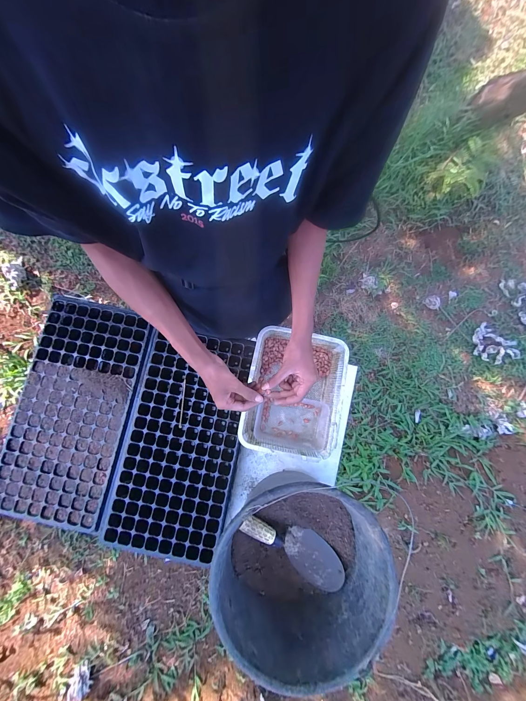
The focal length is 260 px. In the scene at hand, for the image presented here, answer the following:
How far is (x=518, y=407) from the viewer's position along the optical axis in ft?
4.321

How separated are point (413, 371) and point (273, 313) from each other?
3.596 feet

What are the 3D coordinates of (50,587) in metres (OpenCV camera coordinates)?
(-0.924, 1.029, 1.133)

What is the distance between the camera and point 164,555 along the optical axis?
0.573m

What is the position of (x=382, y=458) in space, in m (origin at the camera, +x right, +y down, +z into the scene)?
(0.573, 0.517, 1.250)

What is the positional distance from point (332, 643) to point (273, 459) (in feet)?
1.051

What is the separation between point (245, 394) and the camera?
487 mm

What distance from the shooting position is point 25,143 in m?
0.209

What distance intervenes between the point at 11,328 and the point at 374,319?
182.2 cm

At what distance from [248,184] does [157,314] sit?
0.846 ft

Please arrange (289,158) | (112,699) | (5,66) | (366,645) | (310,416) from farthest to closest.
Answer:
(112,699)
(310,416)
(366,645)
(289,158)
(5,66)

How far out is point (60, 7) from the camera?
0.451 feet

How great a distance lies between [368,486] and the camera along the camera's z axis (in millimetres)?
1186

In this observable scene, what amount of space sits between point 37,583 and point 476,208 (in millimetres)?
2668

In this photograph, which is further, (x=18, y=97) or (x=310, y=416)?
(x=310, y=416)

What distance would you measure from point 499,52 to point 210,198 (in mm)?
2363

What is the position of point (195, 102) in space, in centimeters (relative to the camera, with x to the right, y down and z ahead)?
(-4.6, -16.8, 17.7)

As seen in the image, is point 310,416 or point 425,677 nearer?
point 310,416

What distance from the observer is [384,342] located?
4.510 ft

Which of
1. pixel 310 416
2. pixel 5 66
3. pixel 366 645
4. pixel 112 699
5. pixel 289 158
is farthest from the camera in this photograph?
pixel 112 699

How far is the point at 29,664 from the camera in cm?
104.9

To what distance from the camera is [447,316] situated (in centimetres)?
137.8
